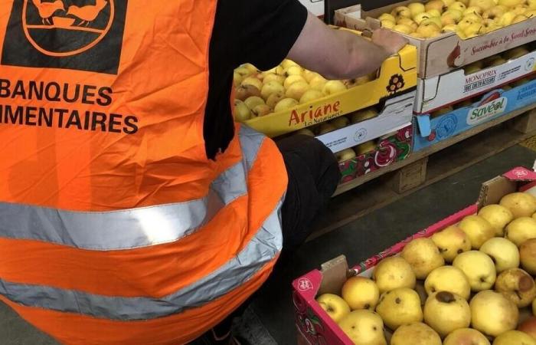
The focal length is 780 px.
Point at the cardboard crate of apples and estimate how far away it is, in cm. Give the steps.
Position in the image: (313, 93)
Opposite edges: (235, 106), (416, 77)
Apparent size = √((416 − 235)² + (106 − 77)²) = 183 px
Physical size ≈ 42.9 cm
Distance = focal length × physical size ÷ apparent size = 780 × 42.9 ÷ 183 = 182.9 cm
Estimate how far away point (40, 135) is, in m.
1.17
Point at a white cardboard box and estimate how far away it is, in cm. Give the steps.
Position in the image: (374, 125)
Opposite edges: (328, 146), (413, 105)
Apparent size = √((413 − 328)² + (146 − 105)²) = 94 px
Physical size ≈ 22.7 cm
Distance = focal length × physical size ÷ apparent size = 780 × 22.7 ÷ 94 = 188.4 cm
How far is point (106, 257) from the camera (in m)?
1.21
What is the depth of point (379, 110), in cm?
189.9
